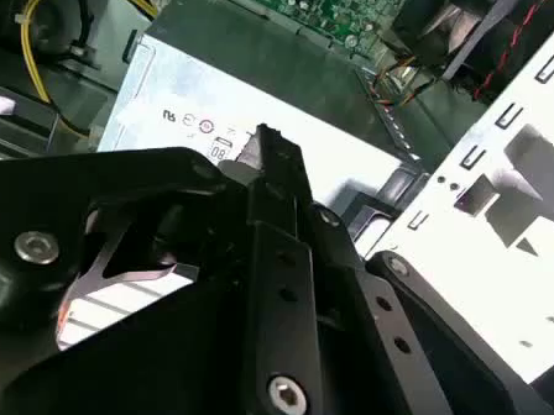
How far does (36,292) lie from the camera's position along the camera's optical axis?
0.226 feet

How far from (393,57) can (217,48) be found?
139 millimetres

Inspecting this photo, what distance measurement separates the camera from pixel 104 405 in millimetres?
61

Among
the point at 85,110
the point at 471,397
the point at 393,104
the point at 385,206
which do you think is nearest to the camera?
the point at 471,397

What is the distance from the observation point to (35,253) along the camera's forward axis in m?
0.07

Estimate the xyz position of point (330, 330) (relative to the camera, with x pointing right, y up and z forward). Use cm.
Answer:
(1.0, -2.3, 9.6)

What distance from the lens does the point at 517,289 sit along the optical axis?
496 millimetres

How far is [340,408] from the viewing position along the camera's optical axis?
8.0 centimetres

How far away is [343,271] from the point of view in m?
0.11

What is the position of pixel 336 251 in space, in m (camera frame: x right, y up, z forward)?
(0.014, -0.010, 0.118)

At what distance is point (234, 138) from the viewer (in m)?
0.22

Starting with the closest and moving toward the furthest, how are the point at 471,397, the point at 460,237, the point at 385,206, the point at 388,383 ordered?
the point at 388,383, the point at 471,397, the point at 385,206, the point at 460,237

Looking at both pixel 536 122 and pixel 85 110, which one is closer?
pixel 85 110

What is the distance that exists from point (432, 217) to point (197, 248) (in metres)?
0.15

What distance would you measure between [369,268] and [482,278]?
40.3cm

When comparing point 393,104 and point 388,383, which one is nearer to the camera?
point 388,383

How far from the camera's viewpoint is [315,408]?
0.07 metres

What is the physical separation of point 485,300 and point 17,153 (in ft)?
1.47

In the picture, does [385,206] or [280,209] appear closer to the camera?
[280,209]

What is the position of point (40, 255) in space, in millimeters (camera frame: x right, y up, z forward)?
(-36, -7, 72)

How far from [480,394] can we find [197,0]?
259 mm

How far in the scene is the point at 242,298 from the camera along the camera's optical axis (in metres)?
0.09
